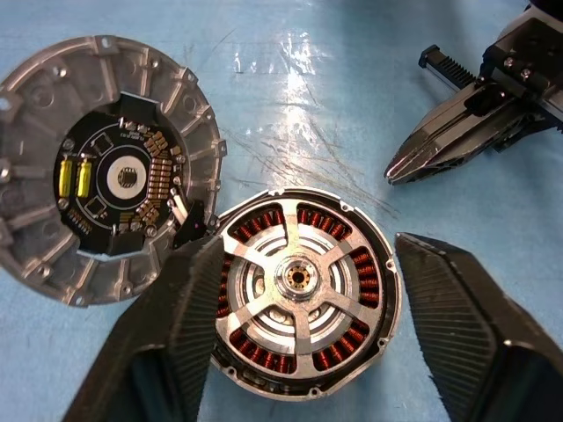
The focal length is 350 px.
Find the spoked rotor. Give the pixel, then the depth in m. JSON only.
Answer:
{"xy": [299, 281], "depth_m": 0.152}

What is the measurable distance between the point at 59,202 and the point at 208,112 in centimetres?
6.8

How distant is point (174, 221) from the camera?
148 mm

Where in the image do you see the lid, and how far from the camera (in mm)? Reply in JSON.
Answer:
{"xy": [98, 168], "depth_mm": 119}

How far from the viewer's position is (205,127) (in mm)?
150

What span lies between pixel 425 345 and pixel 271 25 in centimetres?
26.9

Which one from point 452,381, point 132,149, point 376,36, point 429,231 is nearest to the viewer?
point 452,381

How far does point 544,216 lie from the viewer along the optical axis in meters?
0.203

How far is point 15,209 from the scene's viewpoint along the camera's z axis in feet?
0.316

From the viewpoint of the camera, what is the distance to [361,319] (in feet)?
0.474

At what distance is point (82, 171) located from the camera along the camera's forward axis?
4.51 inches

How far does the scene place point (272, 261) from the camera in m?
0.154

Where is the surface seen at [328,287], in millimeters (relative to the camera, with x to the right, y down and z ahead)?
(20, 32, 151)

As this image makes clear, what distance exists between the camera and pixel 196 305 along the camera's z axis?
0.242 feet

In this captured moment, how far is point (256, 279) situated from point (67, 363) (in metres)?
0.113

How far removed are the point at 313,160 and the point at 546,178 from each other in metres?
0.146

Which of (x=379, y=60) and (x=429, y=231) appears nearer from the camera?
(x=429, y=231)

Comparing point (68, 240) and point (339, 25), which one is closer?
point (68, 240)

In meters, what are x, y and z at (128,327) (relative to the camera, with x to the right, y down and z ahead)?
(-0.028, 0.021, 0.064)
